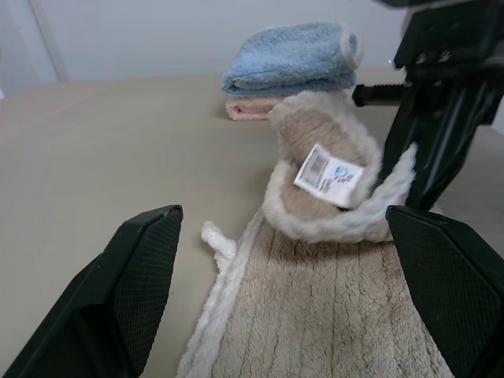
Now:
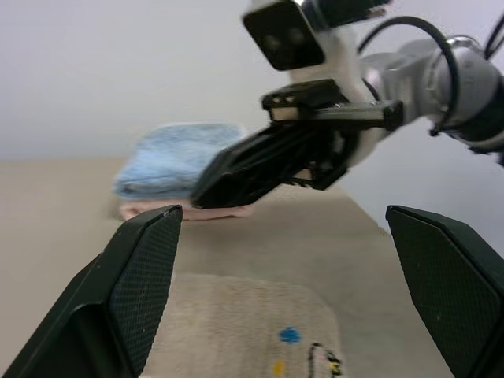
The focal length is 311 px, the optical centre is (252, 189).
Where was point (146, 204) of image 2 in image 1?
[249, 101]
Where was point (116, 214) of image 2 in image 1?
[223, 112]
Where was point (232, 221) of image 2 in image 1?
hidden
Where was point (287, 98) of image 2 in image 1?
moved
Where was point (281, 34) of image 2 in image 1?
out of view
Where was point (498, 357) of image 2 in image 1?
on the gripper
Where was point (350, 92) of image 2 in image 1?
out of view
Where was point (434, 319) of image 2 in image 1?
on the gripper
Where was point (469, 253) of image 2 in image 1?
on the gripper
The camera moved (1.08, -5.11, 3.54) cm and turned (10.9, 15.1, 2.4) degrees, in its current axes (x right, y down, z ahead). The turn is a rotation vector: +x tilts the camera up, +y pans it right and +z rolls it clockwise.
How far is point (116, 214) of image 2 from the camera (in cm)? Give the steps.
Same point in image 1: (223, 112)
Lens distortion: small
Without the rotation = (223, 112) rotated by (-10.9, -15.1, -2.4) degrees = (136, 173)
Shift in y = 173 - 214 = -41 px
Pixels from centre = 173 - 189 = -16 px
Depth = (focal length * move down - pixels from centre * move ahead) / shift = (311 * (-5.11) - (-16) * 3.54) / (-41) = (-1589.21 - (-56.64)) / (-41) = -1532.57 / (-41) = 37.4 cm
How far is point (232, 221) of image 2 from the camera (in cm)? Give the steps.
Same point in image 1: hidden, so can't triangulate
Estimated depth: about 35.4 cm
